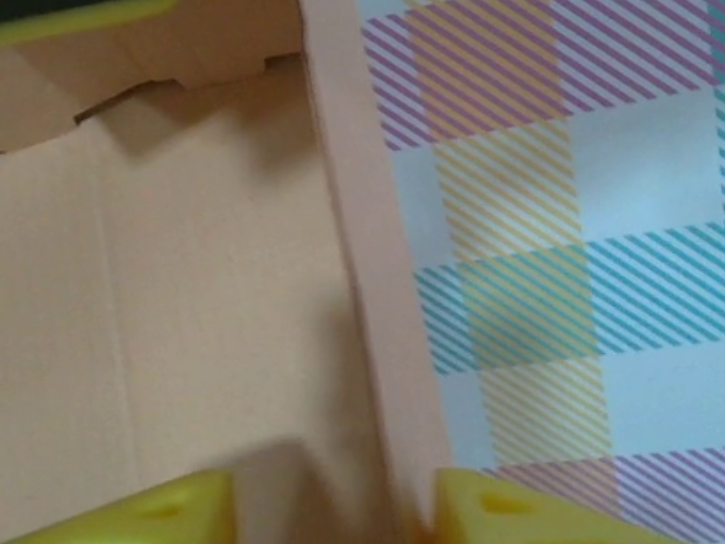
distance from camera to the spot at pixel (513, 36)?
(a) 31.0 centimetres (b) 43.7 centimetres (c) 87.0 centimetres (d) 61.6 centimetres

b

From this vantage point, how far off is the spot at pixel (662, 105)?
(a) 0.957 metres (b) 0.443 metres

b

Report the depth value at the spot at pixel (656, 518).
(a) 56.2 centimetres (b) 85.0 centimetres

a

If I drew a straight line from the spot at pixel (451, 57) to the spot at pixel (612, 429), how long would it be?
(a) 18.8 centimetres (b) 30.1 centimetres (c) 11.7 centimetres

b

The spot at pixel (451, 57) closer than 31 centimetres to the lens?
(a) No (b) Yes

a

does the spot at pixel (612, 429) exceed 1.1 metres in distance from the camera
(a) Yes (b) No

b

